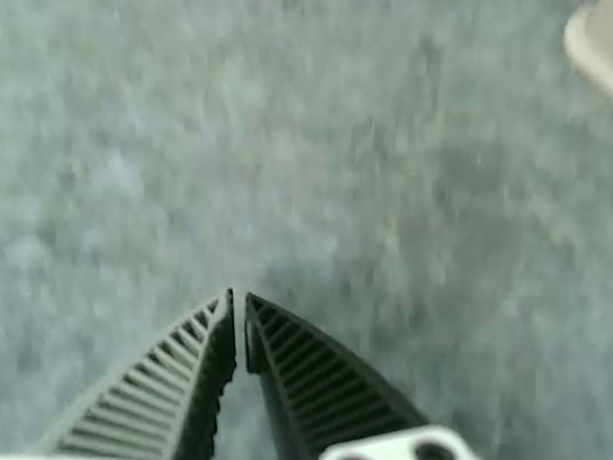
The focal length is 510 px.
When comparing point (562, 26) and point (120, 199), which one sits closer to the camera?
point (120, 199)

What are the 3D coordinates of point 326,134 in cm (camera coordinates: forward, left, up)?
(17.3, -0.7, 3.3)

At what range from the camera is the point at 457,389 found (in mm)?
147

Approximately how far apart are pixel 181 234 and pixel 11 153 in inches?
2.62

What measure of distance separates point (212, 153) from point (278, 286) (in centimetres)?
5.1

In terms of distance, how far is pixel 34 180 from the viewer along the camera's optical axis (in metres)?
0.166

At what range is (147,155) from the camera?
17.0 centimetres

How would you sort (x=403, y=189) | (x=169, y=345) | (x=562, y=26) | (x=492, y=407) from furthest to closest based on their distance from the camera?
(x=562, y=26) > (x=403, y=189) > (x=492, y=407) > (x=169, y=345)

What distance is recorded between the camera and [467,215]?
16.4 cm

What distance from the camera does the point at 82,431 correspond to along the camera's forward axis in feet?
0.260

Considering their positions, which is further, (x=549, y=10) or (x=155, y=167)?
(x=549, y=10)

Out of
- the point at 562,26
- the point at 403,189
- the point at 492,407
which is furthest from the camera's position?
the point at 562,26

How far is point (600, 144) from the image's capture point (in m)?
0.172

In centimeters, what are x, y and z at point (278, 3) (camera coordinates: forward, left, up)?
(19.4, 1.1, 8.7)

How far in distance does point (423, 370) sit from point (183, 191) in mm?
93

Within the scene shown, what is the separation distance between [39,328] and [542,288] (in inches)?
5.95

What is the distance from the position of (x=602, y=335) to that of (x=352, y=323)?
0.072 metres

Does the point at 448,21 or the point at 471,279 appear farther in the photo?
the point at 448,21

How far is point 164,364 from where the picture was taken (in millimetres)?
96

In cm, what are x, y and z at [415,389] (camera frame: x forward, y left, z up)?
(14.7, -3.1, -4.5)

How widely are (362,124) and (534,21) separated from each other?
0.255ft

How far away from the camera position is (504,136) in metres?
0.173

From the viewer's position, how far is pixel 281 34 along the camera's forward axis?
18.8cm
